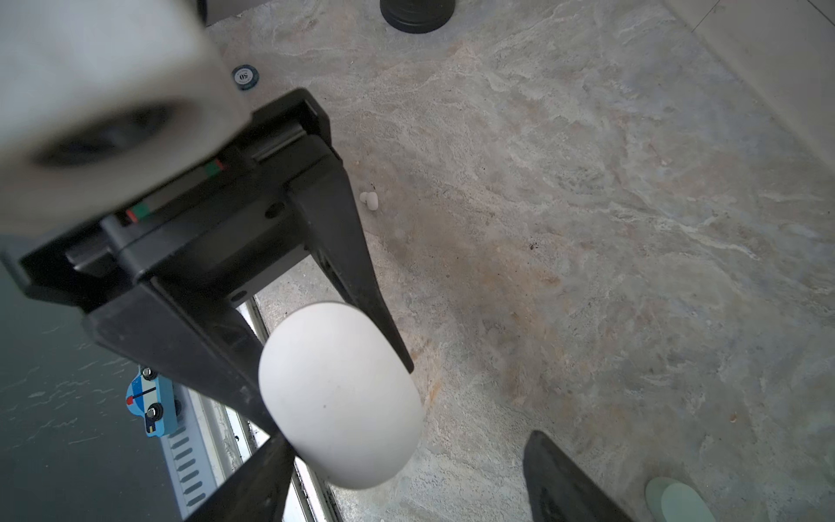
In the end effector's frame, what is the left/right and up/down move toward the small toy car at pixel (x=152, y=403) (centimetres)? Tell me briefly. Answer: Go 26.1 cm left and 15.5 cm down.
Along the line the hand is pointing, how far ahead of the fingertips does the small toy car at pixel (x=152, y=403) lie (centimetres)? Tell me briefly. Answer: Roughly 15.0 cm ahead of the tips.
